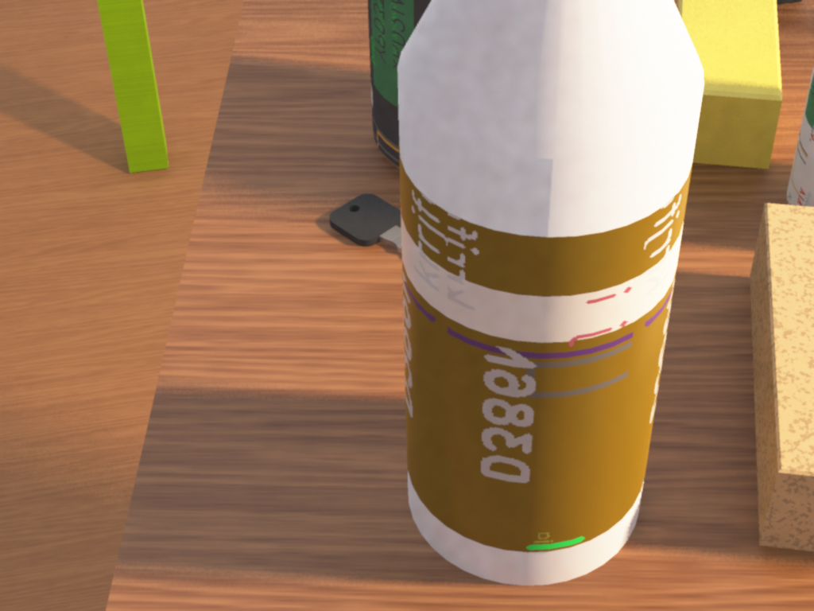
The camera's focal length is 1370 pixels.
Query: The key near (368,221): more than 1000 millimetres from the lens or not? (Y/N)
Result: N
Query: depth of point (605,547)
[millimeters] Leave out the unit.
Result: 378
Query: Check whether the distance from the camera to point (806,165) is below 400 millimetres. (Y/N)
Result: N
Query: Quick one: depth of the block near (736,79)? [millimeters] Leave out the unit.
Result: 503
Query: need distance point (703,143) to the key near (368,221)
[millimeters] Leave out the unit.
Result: 130
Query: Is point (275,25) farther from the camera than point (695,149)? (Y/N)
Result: Y
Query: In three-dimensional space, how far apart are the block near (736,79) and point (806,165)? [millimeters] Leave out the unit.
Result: 48
